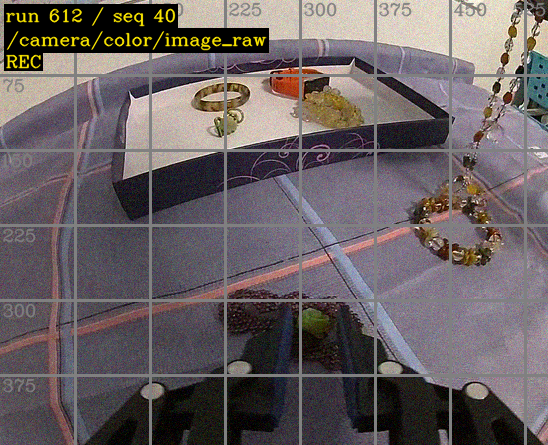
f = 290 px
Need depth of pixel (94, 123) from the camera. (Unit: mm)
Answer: 275 mm
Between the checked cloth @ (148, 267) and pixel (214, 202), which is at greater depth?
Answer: pixel (214, 202)
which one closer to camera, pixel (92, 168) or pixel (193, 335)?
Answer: pixel (193, 335)
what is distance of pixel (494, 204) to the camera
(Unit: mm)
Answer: 189 mm
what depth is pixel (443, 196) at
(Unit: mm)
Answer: 186 mm
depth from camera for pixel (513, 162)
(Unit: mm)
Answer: 240 mm
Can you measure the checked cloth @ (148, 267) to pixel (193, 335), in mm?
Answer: 51 mm
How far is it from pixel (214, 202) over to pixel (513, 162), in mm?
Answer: 323 mm
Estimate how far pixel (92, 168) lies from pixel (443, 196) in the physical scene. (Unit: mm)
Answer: 296 mm
